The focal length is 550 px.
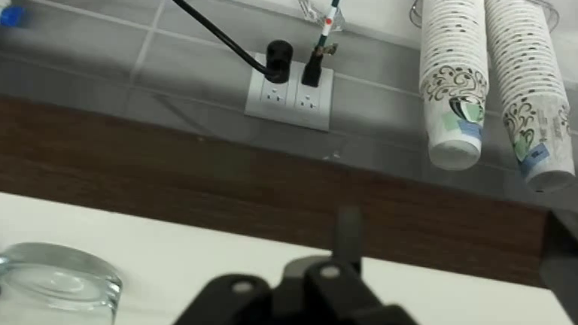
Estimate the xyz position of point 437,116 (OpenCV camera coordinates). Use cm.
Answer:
(18.0, -5.6, 65.3)

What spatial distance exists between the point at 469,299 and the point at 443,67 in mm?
427

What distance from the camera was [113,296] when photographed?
0.33 m

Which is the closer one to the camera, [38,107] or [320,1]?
[38,107]

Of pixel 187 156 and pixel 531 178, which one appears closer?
pixel 187 156

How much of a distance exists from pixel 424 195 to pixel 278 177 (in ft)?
0.28

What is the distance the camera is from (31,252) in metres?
0.31

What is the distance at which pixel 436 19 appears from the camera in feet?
2.42

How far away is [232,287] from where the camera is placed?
0.377 feet

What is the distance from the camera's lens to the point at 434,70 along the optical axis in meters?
0.68

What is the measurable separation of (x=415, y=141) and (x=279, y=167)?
513 millimetres

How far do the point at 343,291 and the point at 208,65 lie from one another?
690mm

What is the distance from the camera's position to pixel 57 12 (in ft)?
2.51

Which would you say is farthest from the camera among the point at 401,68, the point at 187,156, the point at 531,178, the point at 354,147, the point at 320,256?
the point at 401,68

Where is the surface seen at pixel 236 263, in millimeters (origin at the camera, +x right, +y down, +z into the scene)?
(-28, 56, 305)

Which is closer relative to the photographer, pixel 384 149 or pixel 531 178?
pixel 531 178

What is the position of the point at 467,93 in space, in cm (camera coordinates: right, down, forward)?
(21.6, -8.3, 65.0)

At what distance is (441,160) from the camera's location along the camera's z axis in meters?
0.66

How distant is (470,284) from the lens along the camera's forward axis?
0.30 meters

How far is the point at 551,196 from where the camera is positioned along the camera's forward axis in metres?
0.78

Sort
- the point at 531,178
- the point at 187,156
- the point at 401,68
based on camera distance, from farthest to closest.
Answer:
1. the point at 401,68
2. the point at 531,178
3. the point at 187,156

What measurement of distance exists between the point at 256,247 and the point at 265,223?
1.4 cm

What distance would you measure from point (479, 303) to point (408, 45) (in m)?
0.64
